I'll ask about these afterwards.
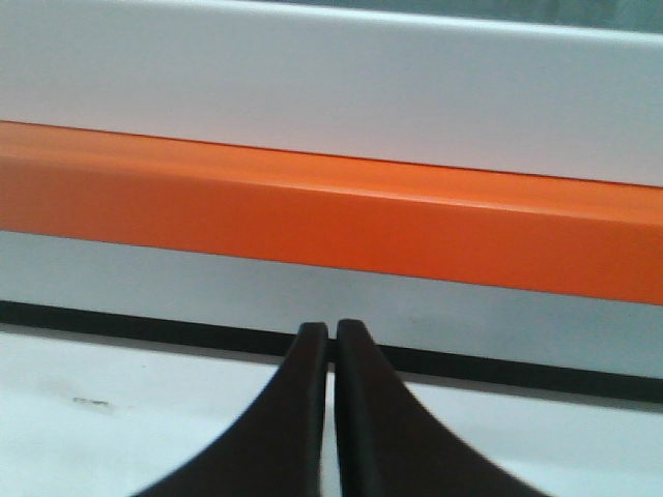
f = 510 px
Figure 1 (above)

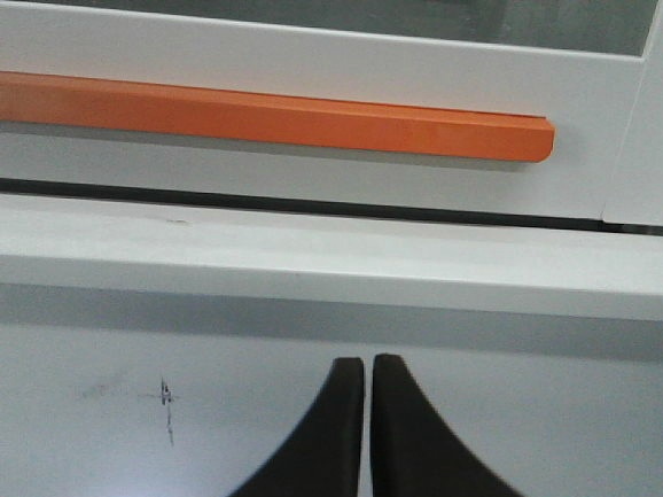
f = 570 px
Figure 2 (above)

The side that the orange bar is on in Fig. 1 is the right.
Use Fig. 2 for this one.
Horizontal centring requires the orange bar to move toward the right.
